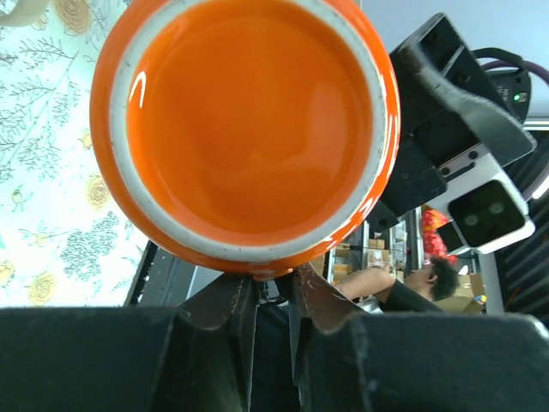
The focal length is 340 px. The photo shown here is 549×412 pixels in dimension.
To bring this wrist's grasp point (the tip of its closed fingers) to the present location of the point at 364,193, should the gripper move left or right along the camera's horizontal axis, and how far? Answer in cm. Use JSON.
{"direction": "right", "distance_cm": 2.6}

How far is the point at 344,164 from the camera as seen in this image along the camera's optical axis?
0.302ft

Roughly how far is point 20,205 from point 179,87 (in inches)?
9.93

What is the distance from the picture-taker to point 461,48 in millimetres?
187

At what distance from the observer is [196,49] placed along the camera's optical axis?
0.269ft

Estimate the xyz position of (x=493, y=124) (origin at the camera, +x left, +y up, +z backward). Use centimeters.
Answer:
(-12.2, 4.7, -18.6)

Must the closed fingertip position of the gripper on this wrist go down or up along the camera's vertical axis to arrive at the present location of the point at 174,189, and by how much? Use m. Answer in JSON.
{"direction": "up", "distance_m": 0.025}

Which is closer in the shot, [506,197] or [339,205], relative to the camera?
[339,205]

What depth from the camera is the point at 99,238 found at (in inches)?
13.74

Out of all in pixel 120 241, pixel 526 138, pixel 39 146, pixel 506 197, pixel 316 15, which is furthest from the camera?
pixel 120 241

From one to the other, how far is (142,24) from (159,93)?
0.052 ft

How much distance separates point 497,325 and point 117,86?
0.086m

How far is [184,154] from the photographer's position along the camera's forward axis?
3.54 inches

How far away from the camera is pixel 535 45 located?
750mm

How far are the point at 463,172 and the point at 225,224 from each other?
186 mm

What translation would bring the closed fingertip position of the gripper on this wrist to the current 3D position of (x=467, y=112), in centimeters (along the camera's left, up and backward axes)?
(-10.3, 7.0, -2.6)

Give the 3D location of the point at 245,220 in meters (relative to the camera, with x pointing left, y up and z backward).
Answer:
(0.008, -0.003, -0.094)

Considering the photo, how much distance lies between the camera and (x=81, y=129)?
1.041ft

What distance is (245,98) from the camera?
86 millimetres

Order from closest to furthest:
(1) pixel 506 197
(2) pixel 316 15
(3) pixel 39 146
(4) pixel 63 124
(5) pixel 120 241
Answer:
(2) pixel 316 15 < (1) pixel 506 197 < (3) pixel 39 146 < (4) pixel 63 124 < (5) pixel 120 241

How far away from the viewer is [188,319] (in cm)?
4.1

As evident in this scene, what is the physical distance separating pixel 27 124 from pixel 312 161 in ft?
0.906

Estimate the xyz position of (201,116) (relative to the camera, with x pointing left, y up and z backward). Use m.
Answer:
(0.020, 0.024, -0.087)

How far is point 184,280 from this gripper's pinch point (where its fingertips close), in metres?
0.418

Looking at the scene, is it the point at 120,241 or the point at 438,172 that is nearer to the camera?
the point at 438,172

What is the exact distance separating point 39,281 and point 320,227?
291 millimetres

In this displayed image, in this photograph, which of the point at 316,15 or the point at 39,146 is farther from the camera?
the point at 39,146
